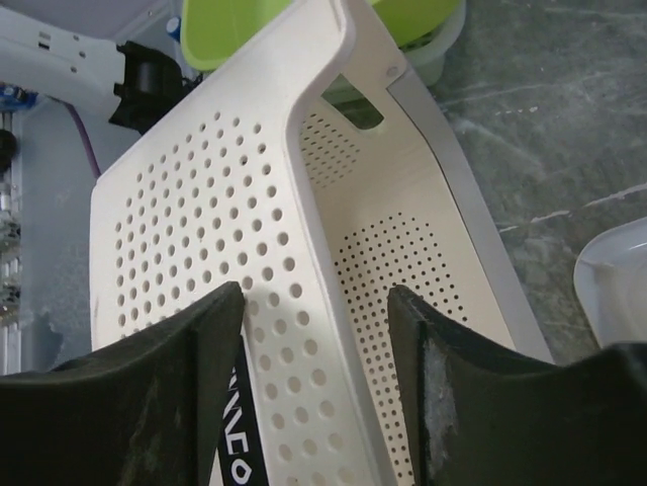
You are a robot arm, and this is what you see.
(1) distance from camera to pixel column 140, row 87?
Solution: ~15.7 inches
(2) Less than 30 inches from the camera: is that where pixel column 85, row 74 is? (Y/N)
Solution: Y
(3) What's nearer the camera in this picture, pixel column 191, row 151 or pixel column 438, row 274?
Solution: pixel column 191, row 151
